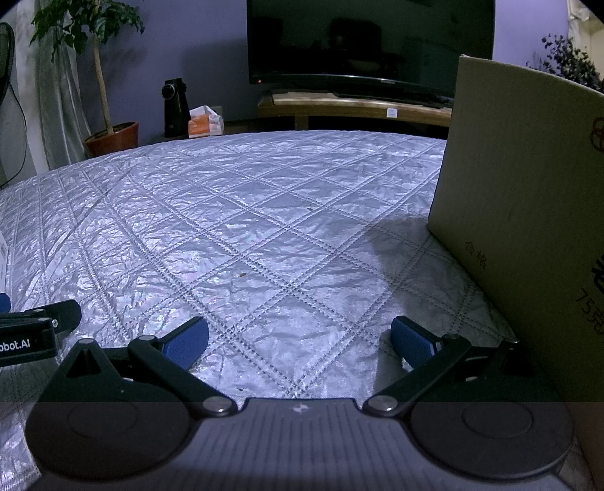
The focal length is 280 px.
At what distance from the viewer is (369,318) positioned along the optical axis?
15.5 cm

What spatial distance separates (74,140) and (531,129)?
4.906ft

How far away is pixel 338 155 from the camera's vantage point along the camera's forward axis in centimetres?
37.0

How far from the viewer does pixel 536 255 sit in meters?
0.114

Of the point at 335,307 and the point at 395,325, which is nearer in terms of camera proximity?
the point at 395,325

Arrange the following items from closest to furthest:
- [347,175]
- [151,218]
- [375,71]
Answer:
1. [151,218]
2. [347,175]
3. [375,71]

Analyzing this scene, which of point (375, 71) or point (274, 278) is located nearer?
point (274, 278)

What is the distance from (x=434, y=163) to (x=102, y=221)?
1.413 ft

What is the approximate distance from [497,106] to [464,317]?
0.130 m

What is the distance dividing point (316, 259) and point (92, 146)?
3.742 feet

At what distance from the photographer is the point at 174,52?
1027 mm

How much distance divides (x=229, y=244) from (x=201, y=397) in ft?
0.526

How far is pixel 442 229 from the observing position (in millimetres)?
199

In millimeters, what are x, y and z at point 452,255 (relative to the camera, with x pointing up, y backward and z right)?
(5, -197, 114)

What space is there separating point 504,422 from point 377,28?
3.953 ft

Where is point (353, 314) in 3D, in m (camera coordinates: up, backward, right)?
(-0.029, -0.158, 0.028)

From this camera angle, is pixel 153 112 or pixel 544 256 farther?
pixel 153 112

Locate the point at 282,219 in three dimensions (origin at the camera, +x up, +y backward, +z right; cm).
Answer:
(3.6, -23.7, -1.8)

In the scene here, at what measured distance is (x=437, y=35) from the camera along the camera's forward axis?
77.5 centimetres

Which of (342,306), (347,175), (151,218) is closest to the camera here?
(342,306)

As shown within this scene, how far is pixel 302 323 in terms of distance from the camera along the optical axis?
0.501ft

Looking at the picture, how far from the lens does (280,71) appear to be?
891 millimetres

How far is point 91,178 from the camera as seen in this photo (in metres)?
0.366
